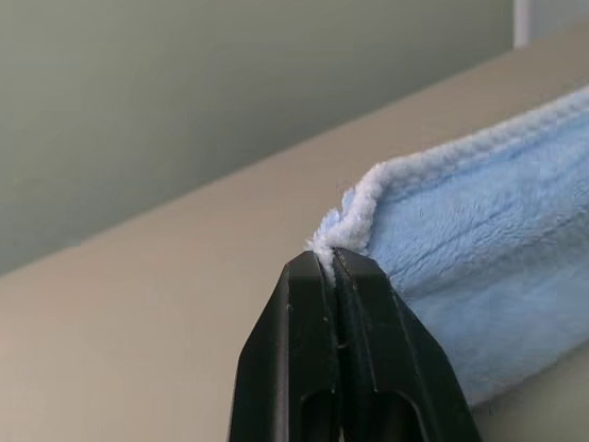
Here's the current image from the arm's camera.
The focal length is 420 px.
Of pixel <366, 343> and pixel <391, 216>, the one in front from the camera's view is pixel <366, 343>.
Ranking pixel <325, 315> and pixel <417, 180> by depth, the farther comes out as pixel <417, 180>.
Of the pair pixel <341, 352> and pixel <535, 165>, the one farther out is pixel <535, 165>.
